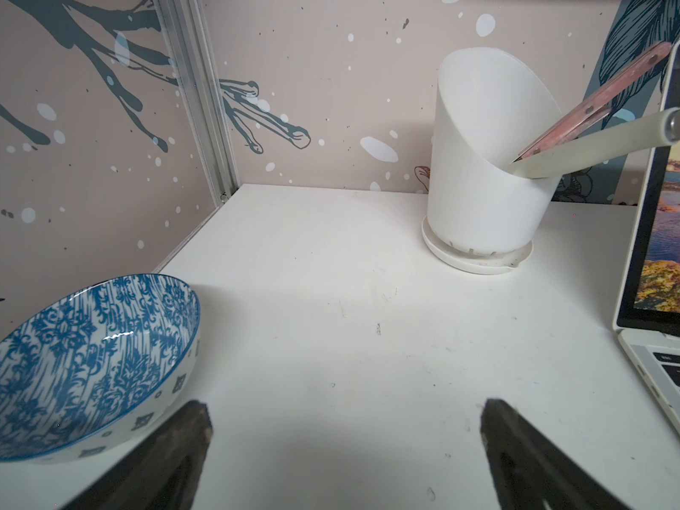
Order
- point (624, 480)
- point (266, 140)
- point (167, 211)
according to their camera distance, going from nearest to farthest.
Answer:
point (624, 480) → point (167, 211) → point (266, 140)

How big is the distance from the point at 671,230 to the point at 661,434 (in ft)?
0.438

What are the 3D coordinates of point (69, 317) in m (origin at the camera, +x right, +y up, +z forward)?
(-0.189, -0.041, 0.206)

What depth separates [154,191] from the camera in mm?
385

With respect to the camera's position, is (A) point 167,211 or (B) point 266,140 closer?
(A) point 167,211

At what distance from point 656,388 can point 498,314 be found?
0.342 feet

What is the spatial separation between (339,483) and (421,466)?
4.9cm

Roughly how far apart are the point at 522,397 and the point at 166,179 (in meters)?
0.464

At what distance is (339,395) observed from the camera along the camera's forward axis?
0.675ft

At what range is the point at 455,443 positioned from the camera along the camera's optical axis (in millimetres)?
180

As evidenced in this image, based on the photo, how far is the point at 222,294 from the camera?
0.285 meters

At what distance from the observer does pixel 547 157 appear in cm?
20.5

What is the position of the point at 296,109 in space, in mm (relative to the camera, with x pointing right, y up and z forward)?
(-68, 214, 446)

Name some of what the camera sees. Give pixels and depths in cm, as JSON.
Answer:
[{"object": "blue patterned bowl", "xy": [76, 366], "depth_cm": 20.6}]

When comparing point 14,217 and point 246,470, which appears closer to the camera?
point 246,470

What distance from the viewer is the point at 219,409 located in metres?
0.200

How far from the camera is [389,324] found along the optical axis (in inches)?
9.89

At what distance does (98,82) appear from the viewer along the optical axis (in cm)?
30.6
